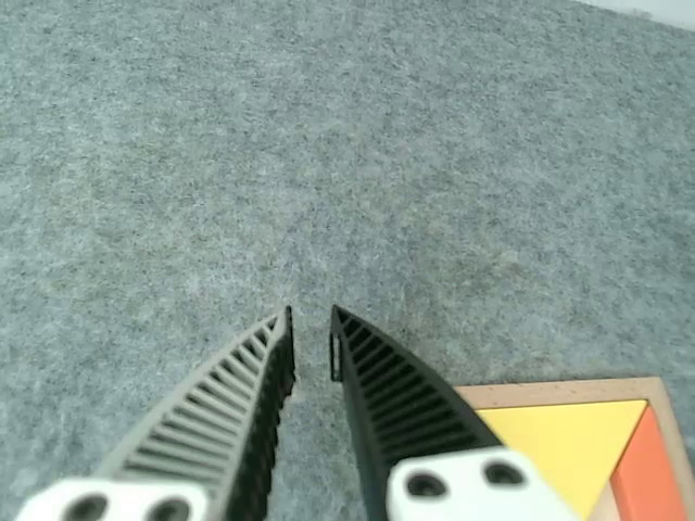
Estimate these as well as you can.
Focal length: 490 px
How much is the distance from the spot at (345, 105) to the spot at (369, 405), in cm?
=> 21.3
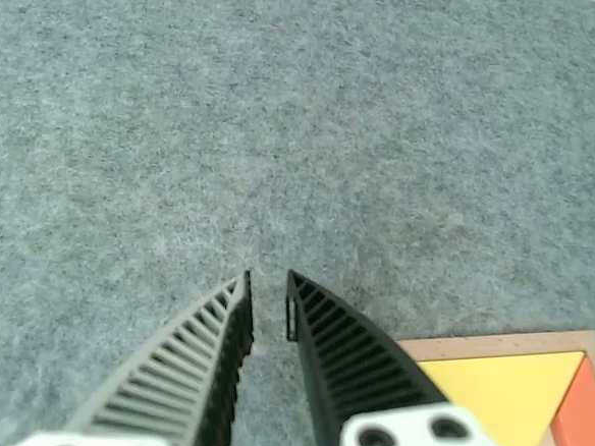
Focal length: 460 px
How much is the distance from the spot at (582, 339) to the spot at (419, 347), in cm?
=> 8.6
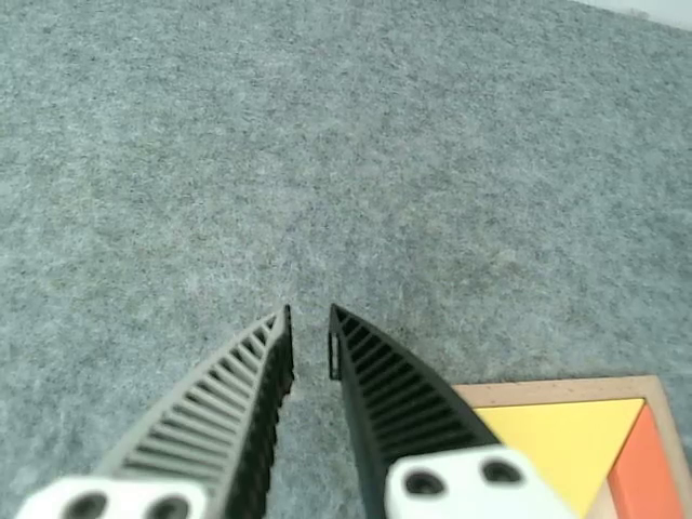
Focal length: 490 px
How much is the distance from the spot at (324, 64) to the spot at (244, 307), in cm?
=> 15.5
